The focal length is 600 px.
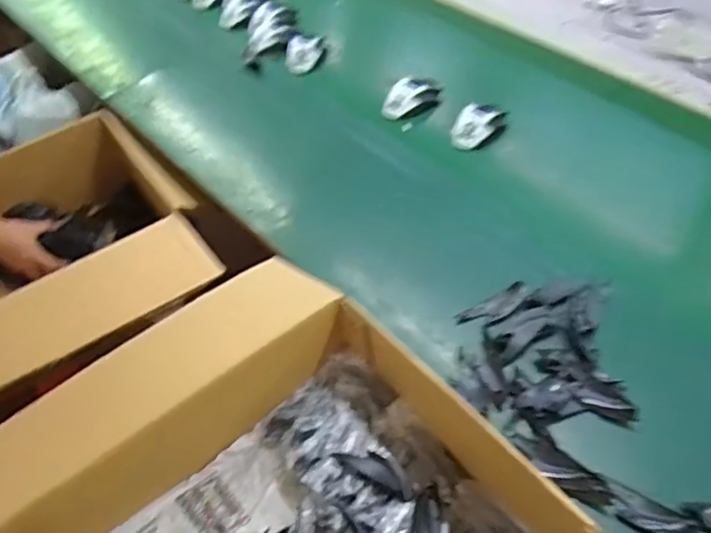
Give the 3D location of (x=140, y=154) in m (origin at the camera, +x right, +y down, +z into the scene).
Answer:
(-0.403, -0.210, 1.140)

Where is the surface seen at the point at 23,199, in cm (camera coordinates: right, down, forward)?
(-68.5, -13.8, 125.1)

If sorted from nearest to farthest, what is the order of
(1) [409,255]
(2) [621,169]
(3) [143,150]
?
(1) [409,255] → (3) [143,150] → (2) [621,169]

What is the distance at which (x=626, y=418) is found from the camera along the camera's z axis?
0.68 meters

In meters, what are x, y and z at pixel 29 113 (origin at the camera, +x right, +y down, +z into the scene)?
(-0.729, -0.343, 1.357)

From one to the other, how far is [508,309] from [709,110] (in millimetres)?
567

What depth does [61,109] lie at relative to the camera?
1.40 metres

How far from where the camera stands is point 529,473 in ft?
1.85

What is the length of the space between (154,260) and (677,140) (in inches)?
39.27

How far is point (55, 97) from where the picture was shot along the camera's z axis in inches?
56.25

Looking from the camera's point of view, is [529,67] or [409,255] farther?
[529,67]

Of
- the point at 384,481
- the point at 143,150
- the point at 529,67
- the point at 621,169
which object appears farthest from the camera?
the point at 529,67

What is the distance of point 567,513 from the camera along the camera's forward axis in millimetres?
532

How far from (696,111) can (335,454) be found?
0.86 m

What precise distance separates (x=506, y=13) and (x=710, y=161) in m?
0.59

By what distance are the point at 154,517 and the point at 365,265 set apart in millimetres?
420

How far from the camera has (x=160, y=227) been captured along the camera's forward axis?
1014 mm

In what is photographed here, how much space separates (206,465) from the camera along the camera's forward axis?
27.76 inches

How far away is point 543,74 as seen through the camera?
140.3 centimetres

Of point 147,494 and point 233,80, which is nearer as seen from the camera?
point 147,494

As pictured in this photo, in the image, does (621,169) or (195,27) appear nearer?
(621,169)

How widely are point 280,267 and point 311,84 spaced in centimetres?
53.2

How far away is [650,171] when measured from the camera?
48.26 inches
